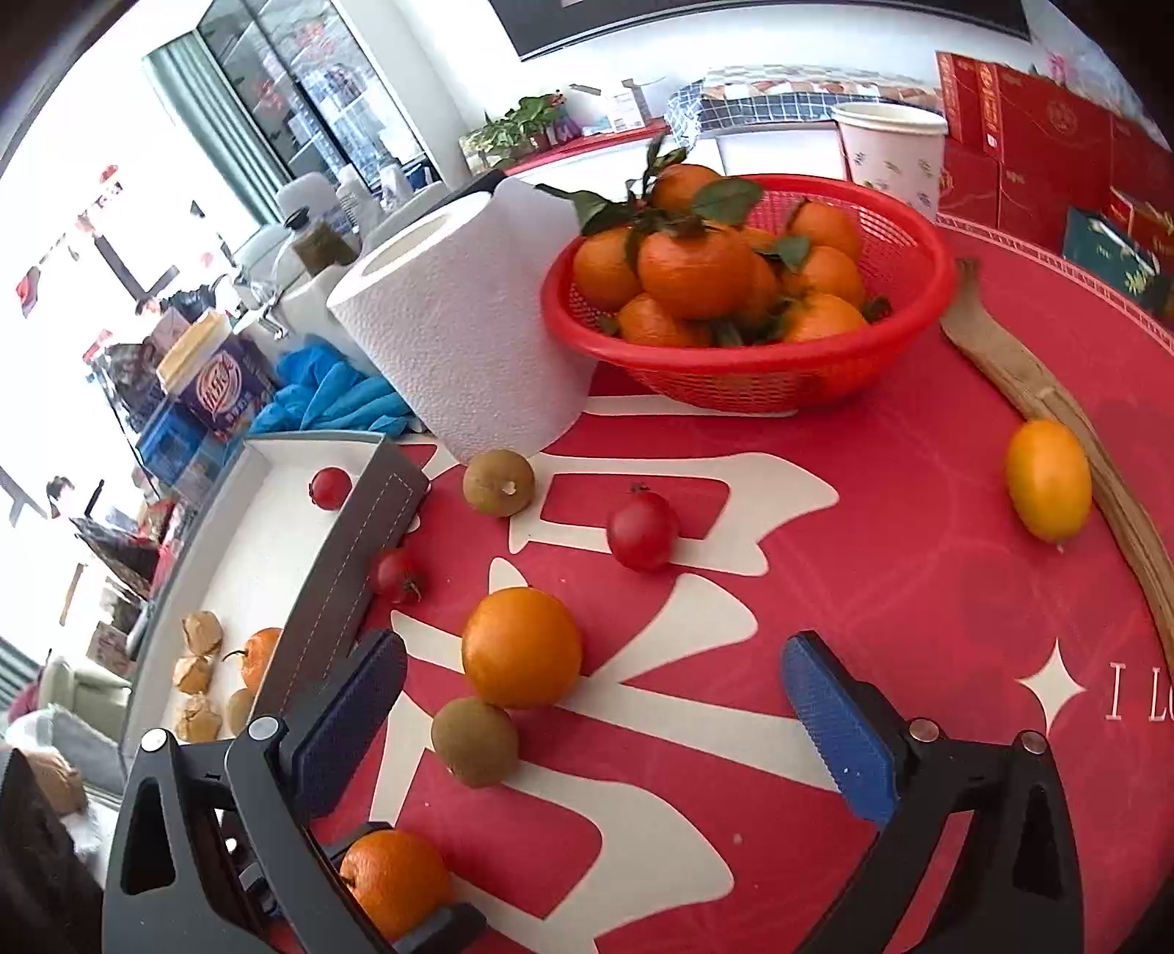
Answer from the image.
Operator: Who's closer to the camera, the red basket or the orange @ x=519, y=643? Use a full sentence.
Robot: Of the red basket and the orange @ x=519, y=643, the one in front from the camera's view is the orange.
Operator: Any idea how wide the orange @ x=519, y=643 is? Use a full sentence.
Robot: The physical width of the orange @ x=519, y=643 comes out to 3.3 cm.
